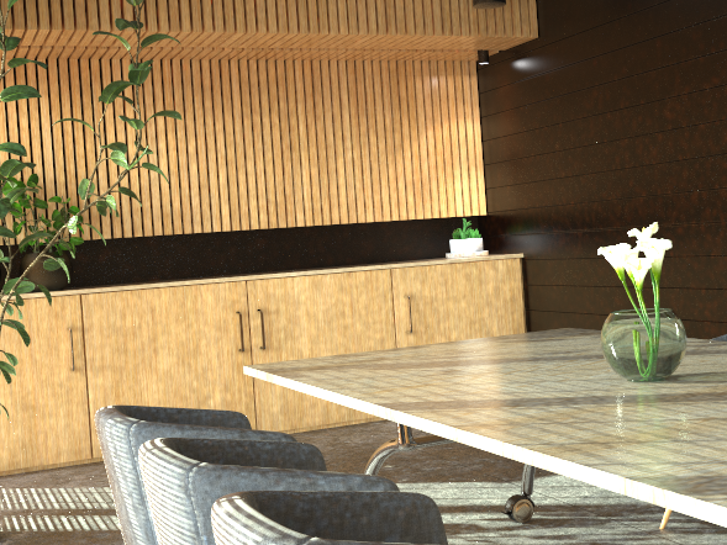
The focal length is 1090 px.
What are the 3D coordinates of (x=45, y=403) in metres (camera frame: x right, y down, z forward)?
(-2.27, 0.94, 8.05)

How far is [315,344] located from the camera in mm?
8793

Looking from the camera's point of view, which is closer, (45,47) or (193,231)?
(45,47)

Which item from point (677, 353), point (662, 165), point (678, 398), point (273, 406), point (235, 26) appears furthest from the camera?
point (273, 406)

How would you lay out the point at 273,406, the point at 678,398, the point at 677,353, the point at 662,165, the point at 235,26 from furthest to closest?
the point at 273,406 → the point at 235,26 → the point at 662,165 → the point at 677,353 → the point at 678,398

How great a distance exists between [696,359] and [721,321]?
122 inches

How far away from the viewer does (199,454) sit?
11.3 feet

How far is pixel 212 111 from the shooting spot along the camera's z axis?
9.31 metres

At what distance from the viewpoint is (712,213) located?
7.08 meters

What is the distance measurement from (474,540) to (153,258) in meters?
4.67

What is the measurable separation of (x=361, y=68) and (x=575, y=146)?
7.01 feet

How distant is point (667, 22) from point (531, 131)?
2.00m

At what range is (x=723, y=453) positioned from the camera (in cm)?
251

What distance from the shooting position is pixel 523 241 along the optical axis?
944 centimetres

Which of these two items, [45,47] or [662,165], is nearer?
[662,165]

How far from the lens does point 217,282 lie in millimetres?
8513

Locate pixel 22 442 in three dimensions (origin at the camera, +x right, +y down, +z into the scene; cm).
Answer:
(-241, 120, 800)

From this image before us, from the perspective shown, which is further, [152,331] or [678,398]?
[152,331]

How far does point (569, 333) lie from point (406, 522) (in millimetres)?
3015

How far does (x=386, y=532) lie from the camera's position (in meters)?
2.72

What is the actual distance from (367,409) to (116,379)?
15.9ft

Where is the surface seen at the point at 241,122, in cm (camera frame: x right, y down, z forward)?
(-102, -125, 920)

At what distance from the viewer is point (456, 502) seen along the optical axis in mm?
6074
